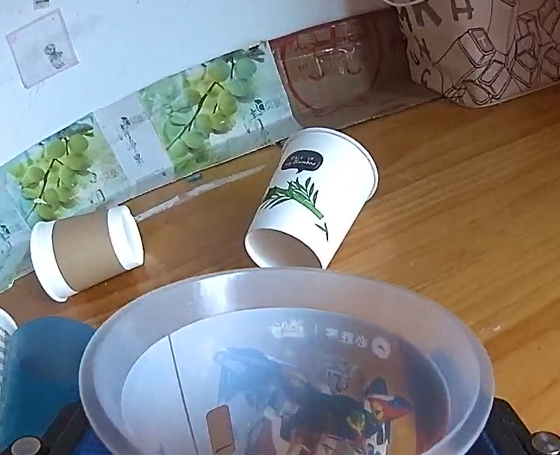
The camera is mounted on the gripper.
Is the surface at (533, 292) nearer to the camera than the red printed plastic cup at pixel (283, 446), or the other way round?
Answer:
The red printed plastic cup at pixel (283, 446)
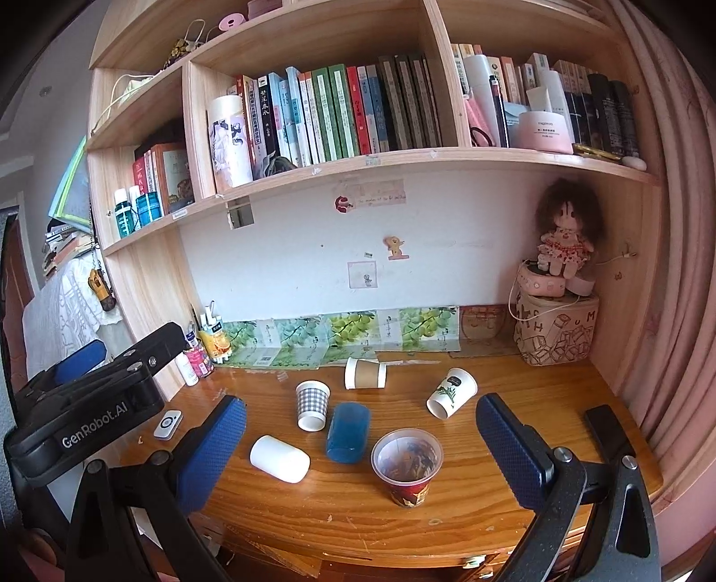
Is the wooden desk at pixel (528, 394) nearer to the camera than the surface at (207, 443), or the other way round?
Answer:
The surface at (207, 443)
